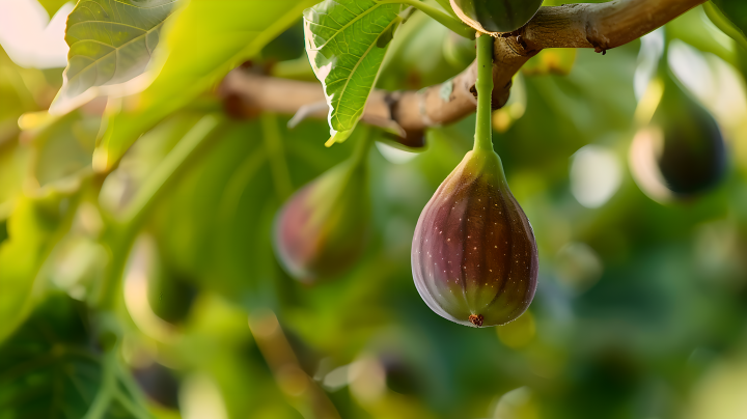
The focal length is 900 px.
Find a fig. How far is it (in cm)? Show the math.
Location: (475, 232)
Edge pixels: (473, 326), (483, 35)
Span in pixels = √((483 - 473)² + (326 - 35)²) = 291 px
True span ≈ 8.2 cm
Distance from the camera = focal length · true span / span in pixels = 900 · 8.2 / 291 = 25.4 cm
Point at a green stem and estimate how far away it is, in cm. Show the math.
Location: (483, 94)
Edge pixels: (483, 149), (485, 35)
Span in pixels = √((485 - 483)² + (149 - 35)²) = 114 px
True span ≈ 3.2 cm
Distance from the camera = focal length · true span / span in pixels = 900 · 3.2 / 114 = 25.3 cm
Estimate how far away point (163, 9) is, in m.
0.300
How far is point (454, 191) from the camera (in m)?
0.261
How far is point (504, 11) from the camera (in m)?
0.226
